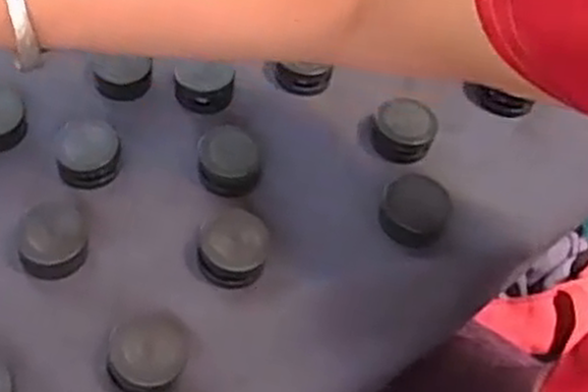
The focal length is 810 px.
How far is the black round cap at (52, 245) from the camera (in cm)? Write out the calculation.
Edge pixels: (52, 200), (52, 281)
Real size ≈ 3.8 cm
Size in the image = 281 - 200 = 81 px
Depth = focal length · real size / size in the image = 810 · 3.8 / 81 = 38.0 cm
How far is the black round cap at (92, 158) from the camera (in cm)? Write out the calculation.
Edge pixels: (87, 119), (87, 189)
Real size ≈ 3.7 cm
Size in the image = 189 - 119 = 70 px
Depth = focal length · real size / size in the image = 810 · 3.7 / 70 = 42.8 cm
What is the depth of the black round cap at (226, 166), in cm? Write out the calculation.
Edge pixels: (230, 124), (231, 198)
Real size ≈ 3.9 cm
Size in the image = √((231 - 230)² + (198 - 124)²) = 74 px
Depth = focal length · real size / size in the image = 810 · 3.9 / 74 = 42.7 cm
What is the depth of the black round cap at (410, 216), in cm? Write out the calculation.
Edge pixels: (415, 172), (415, 250)
Real size ≈ 3.9 cm
Size in the image = 250 - 172 = 78 px
Depth = focal length · real size / size in the image = 810 · 3.9 / 78 = 40.5 cm
